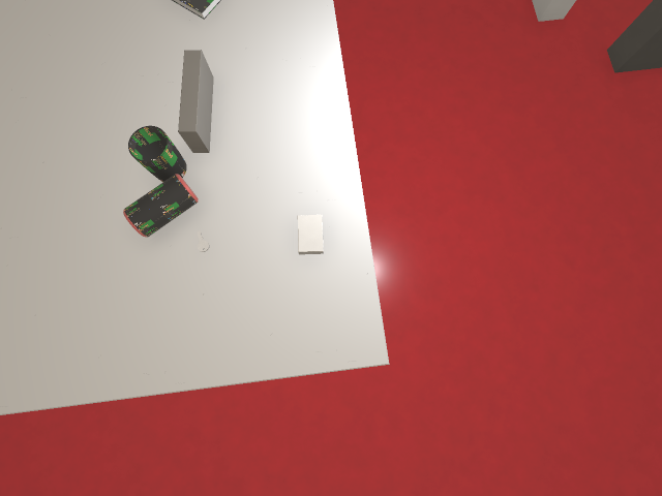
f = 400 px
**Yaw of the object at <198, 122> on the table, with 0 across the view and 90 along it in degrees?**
89 degrees

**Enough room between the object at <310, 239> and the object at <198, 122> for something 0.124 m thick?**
yep

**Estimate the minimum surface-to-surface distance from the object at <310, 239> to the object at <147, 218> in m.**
0.194 m

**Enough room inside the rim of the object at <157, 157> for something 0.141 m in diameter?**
nope

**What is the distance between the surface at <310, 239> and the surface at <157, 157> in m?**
0.308 m

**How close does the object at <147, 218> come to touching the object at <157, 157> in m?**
0.007 m

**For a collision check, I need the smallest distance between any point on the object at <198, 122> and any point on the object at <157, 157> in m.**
0.020 m

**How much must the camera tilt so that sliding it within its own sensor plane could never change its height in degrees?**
14 degrees

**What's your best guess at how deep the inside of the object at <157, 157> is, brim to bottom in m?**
0.101 m

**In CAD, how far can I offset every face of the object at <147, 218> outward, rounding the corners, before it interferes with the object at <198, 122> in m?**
0.066 m

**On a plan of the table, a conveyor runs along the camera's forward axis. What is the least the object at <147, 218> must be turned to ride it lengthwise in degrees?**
52 degrees

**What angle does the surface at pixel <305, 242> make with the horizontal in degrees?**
0 degrees

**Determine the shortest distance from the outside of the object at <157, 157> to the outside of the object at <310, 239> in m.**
0.249 m

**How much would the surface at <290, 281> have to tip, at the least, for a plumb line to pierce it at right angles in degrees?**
0 degrees

